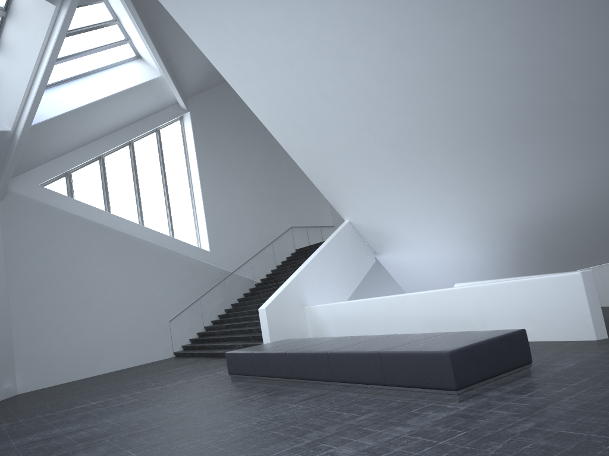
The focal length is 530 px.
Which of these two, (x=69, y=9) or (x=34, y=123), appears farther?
(x=34, y=123)

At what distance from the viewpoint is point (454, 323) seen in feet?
34.6

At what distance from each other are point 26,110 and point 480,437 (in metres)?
13.5

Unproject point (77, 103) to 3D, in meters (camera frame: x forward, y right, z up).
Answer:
(15.99, -6.88, 3.79)

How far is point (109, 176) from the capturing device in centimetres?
1894

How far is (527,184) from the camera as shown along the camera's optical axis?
11255 mm

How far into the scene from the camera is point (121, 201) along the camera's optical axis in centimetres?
1911

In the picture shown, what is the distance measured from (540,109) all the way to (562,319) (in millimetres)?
3613

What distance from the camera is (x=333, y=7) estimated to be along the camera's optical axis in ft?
31.9

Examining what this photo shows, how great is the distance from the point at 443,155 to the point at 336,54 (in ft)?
10.9

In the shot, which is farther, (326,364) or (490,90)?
(490,90)

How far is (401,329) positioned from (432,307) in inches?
43.8

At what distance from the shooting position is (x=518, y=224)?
1286 centimetres

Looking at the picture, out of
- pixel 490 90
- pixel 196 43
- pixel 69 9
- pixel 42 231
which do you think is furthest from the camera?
pixel 42 231

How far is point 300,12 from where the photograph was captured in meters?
10.3

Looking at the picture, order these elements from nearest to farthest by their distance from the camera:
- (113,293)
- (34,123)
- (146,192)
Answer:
(34,123) → (113,293) → (146,192)

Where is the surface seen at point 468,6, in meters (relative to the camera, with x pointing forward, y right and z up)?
(8.14, 2.54, 3.43)

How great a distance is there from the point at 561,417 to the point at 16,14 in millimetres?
13638

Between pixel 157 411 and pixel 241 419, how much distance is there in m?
2.29

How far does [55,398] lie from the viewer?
12.3 m

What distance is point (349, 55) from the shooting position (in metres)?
10.7

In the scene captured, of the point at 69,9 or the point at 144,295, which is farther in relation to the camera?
the point at 144,295

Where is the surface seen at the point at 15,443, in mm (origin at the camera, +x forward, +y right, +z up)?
(7724, -4238, -3157)
